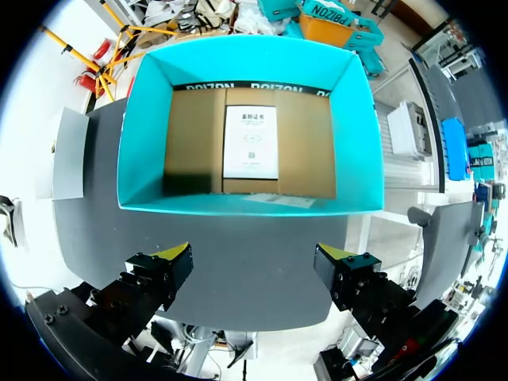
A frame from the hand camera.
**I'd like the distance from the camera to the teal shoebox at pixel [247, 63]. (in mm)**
256 millimetres

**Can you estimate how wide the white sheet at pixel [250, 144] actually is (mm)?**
113 millimetres

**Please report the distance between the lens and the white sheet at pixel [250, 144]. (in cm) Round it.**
34 centimetres

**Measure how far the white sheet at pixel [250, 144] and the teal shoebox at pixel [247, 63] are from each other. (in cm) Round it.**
17 centimetres

